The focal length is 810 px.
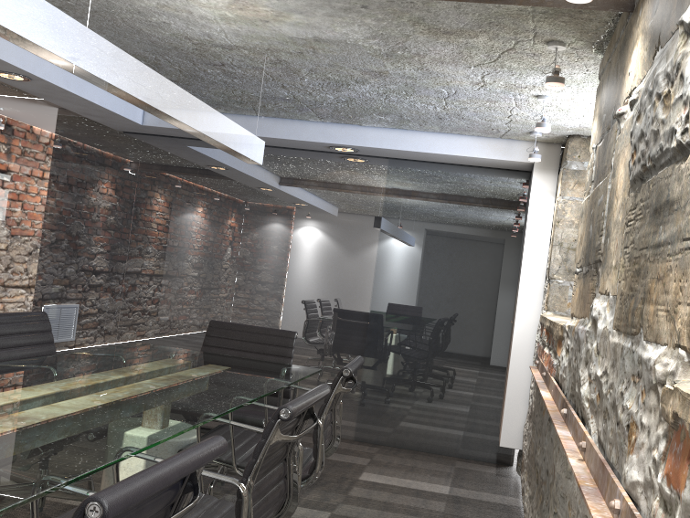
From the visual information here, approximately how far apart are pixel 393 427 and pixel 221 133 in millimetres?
3010

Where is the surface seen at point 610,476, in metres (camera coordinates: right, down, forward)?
(0.50, 0.41, 1.53)

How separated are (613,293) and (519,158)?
128 inches

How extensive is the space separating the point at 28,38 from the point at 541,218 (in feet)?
12.4

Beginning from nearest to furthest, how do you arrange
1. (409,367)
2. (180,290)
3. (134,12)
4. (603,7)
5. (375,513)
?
(603,7) → (134,12) → (375,513) → (409,367) → (180,290)

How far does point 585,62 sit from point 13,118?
4081 millimetres

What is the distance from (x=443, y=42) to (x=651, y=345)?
211 cm

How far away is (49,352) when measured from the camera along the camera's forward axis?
3511 millimetres

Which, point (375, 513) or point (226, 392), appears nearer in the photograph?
point (226, 392)

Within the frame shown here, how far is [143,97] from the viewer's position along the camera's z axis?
2.58m

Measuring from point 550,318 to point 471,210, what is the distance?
5.46ft

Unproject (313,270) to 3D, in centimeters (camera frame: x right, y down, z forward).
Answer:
(-22, 9, 582)

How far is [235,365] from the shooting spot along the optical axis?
351 centimetres

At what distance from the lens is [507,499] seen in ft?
15.1

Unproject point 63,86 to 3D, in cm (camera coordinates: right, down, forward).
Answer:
(-161, -99, 465)

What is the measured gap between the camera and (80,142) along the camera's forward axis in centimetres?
620

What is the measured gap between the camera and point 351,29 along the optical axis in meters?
3.29

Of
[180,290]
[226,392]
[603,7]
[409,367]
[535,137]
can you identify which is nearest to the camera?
[603,7]

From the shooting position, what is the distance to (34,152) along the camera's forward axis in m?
6.00

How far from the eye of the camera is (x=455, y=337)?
559 centimetres

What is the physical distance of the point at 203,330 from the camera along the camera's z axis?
5957 millimetres

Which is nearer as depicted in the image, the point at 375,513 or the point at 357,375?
the point at 375,513

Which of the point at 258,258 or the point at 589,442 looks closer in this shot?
the point at 589,442
